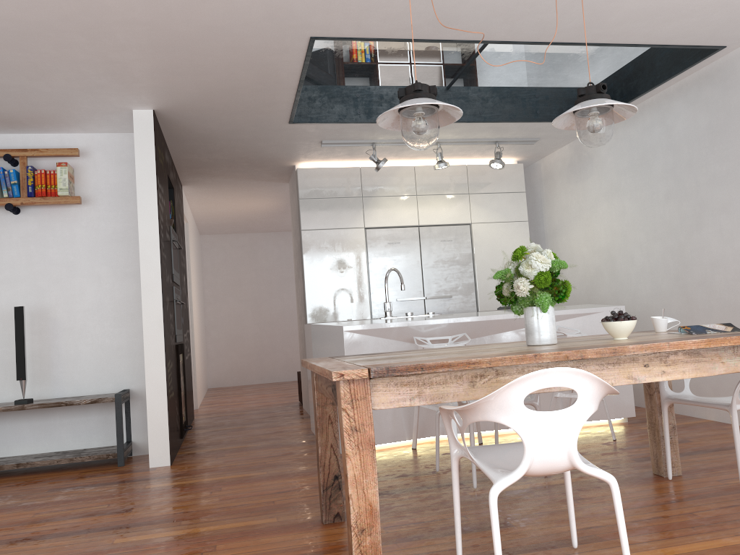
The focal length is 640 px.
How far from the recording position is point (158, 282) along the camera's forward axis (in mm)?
4492

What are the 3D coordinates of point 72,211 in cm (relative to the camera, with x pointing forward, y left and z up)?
(492, 229, 51)

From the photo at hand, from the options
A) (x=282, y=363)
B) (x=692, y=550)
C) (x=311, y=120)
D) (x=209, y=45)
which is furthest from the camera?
(x=282, y=363)

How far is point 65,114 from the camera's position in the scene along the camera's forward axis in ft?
14.9

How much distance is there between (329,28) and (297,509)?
2534 mm

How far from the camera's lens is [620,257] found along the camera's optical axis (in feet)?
18.4

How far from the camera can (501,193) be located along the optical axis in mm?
6718

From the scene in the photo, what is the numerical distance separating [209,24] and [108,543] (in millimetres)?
2582

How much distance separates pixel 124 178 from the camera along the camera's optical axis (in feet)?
16.5

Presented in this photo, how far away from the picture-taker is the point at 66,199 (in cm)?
478

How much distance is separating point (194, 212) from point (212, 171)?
2.26 metres

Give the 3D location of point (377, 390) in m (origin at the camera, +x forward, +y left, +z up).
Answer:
(2.18, -0.03, -0.39)

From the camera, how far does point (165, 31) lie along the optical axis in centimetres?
342

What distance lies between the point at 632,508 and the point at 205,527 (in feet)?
6.27

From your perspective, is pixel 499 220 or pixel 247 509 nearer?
pixel 247 509

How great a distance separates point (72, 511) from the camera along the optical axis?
340cm

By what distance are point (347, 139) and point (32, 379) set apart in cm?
317

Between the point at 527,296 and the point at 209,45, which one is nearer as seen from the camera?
the point at 527,296

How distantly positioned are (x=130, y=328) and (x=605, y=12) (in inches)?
154

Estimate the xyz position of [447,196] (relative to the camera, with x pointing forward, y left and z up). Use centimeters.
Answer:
(659, -80, 84)

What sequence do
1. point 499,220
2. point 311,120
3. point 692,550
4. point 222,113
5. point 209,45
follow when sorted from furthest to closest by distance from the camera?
point 499,220 > point 311,120 > point 222,113 > point 209,45 > point 692,550

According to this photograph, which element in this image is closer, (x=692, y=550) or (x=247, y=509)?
(x=692, y=550)

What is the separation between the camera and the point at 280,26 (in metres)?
3.45
